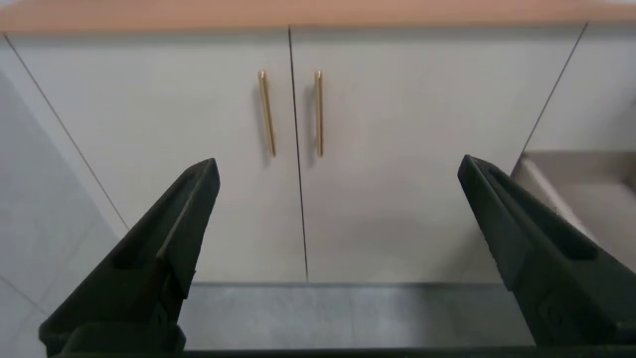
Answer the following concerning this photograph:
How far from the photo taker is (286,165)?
0.62 metres

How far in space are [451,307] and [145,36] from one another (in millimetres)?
1006

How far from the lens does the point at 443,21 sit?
16.96 inches

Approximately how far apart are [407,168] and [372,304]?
0.54 meters

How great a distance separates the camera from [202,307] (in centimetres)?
99.6

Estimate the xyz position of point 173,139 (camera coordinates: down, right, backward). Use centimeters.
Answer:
(-8.1, -25.7, -58.0)

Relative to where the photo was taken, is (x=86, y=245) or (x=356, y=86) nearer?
(x=356, y=86)

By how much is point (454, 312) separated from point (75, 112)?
41.06 inches

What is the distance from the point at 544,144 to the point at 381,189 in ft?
1.00

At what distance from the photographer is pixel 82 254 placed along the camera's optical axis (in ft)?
2.21

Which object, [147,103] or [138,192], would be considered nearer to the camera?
[147,103]

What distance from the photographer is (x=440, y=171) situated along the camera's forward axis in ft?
2.07

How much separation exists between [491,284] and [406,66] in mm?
830

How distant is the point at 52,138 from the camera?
0.58 m

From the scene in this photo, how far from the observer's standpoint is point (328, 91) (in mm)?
516

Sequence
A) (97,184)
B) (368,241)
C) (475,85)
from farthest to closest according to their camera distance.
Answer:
(368,241), (97,184), (475,85)

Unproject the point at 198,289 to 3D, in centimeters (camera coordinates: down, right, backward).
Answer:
(33.5, -37.9, -103.6)

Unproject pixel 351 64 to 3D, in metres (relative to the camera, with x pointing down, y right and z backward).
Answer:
(-0.180, 0.051, -0.483)

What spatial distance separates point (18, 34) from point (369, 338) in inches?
38.62

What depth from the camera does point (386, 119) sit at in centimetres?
55.1

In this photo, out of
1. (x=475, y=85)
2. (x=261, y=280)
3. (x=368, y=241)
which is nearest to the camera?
(x=475, y=85)

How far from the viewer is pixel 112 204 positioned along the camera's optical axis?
2.274 feet

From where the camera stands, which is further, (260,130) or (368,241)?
(368,241)
